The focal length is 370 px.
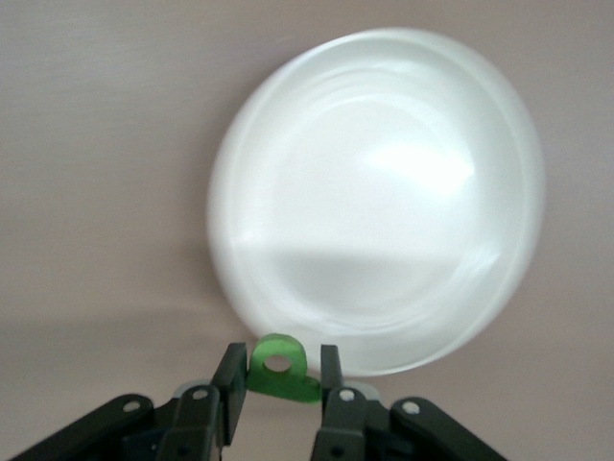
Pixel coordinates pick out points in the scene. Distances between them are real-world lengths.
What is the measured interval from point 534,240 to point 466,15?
0.16 metres

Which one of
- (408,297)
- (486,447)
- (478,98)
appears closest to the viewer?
(486,447)

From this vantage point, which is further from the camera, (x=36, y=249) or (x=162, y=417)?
(x=36, y=249)

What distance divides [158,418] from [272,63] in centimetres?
18.3

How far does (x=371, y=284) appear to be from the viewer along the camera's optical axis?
0.24 m

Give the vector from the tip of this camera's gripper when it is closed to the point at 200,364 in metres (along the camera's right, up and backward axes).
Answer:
(-0.057, -0.022, -0.064)

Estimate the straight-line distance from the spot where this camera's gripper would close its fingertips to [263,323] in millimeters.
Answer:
55

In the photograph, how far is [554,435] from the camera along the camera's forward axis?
1.009 ft

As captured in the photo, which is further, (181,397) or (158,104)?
(158,104)

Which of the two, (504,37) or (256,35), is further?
(504,37)

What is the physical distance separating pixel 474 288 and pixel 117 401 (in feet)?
0.72

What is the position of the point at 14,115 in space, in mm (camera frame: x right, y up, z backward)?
(-148, 59, -185)

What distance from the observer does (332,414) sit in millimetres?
108

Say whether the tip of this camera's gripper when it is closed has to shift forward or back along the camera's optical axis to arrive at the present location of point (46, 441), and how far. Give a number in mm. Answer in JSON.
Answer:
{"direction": "back", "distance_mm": 67}

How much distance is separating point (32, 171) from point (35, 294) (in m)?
0.07

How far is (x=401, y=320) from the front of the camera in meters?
0.25

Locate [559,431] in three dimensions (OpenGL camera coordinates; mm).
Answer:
(209, -167, -308)

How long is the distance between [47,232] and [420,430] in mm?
204

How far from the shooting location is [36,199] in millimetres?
193

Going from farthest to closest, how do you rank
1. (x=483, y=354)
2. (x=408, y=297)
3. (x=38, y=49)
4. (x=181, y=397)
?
(x=483, y=354) > (x=408, y=297) > (x=38, y=49) > (x=181, y=397)

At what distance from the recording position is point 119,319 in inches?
8.38

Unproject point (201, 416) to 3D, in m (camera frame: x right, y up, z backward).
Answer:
(-0.031, -0.054, -0.107)

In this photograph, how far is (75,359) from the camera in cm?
21.1

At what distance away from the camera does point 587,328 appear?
29.8 centimetres

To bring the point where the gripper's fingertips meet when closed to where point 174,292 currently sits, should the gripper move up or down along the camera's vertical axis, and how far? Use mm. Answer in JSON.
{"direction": "up", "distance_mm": 24}

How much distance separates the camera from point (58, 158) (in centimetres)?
19.3

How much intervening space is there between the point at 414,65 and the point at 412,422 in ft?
0.62
